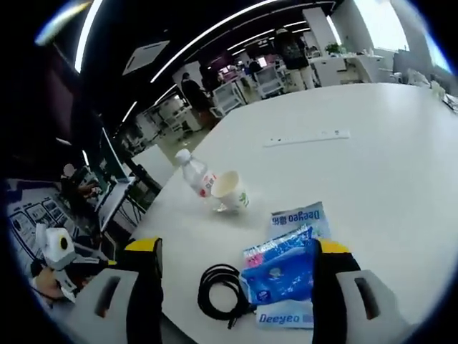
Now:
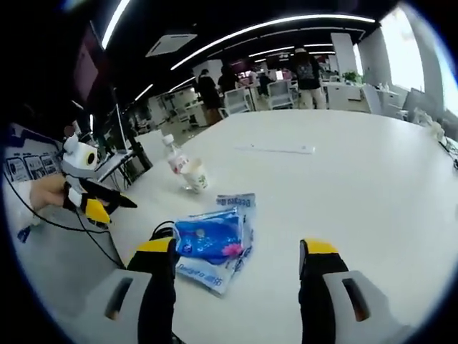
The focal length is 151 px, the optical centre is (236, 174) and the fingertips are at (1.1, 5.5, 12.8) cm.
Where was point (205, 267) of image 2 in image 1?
[295, 307]
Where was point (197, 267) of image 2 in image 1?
[285, 311]
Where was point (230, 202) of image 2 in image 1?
[293, 219]
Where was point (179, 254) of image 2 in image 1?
[255, 304]
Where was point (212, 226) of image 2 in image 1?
[290, 259]
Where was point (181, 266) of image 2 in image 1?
[263, 317]
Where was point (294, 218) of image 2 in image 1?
[369, 217]
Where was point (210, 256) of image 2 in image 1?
[299, 294]
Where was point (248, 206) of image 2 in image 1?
[317, 217]
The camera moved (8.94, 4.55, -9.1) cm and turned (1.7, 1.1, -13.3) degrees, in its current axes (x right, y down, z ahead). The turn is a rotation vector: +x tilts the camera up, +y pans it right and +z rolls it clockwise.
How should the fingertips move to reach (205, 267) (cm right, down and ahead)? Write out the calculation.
Same point in image 1: (295, 307)
Lens distortion: too large to triangulate
Depth by eye: about 22.7 cm
Right of the camera: about -5.4 cm
Down from the camera: about 16.4 cm
From the fingertips = (right, down, depth) - fingertips = (-5.4, 16.4, 22.7) - (1.1, 5.5, 12.8) = (-6.5, 10.9, 9.9) cm
Would the fingertips close on that exact spot? no
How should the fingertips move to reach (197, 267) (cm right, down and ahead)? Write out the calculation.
Same point in image 1: (285, 311)
Lens distortion: too large to triangulate
Depth by eye: about 22.6 cm
Right of the camera: about -7.0 cm
Down from the camera: about 16.5 cm
From the fingertips = (right, down, depth) - fingertips = (-7.0, 16.5, 22.6) - (1.1, 5.5, 12.8) = (-8.1, 11.0, 9.8) cm
Would the fingertips close on that exact spot? no
